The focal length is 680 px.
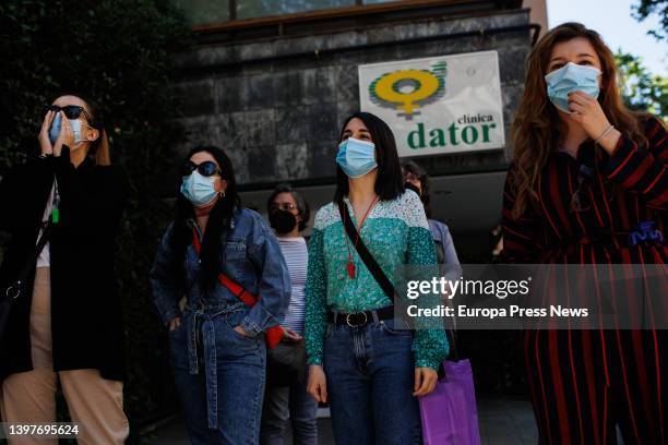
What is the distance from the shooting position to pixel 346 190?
3.22 metres

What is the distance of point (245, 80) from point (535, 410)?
7421 millimetres

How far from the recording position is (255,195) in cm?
931

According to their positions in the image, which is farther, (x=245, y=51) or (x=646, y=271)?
(x=245, y=51)

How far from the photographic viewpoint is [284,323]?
477 cm

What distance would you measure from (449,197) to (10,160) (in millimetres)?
6771

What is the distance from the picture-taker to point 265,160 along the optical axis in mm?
8844

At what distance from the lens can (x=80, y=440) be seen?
9.27 feet

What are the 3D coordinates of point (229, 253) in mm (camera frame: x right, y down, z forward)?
(-555, 166, 3613)

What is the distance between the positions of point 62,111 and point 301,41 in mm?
6010

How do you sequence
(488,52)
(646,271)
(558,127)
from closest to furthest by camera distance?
1. (646,271)
2. (558,127)
3. (488,52)

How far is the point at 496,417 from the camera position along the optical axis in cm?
826

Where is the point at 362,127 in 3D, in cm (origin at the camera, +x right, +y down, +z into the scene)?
(14, -45, 319)

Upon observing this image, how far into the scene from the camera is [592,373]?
2.07 metres

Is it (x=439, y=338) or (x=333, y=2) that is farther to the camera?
(x=333, y=2)

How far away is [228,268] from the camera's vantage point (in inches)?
141

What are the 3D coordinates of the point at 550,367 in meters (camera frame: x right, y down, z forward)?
(0.68, 0.46, 2.14)

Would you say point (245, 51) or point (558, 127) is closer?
point (558, 127)

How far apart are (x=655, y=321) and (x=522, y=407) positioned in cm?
738

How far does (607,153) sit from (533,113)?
38 centimetres

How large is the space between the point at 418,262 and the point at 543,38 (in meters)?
1.02

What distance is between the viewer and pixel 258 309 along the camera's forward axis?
3.50 meters

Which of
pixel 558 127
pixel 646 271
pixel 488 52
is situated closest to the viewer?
pixel 646 271
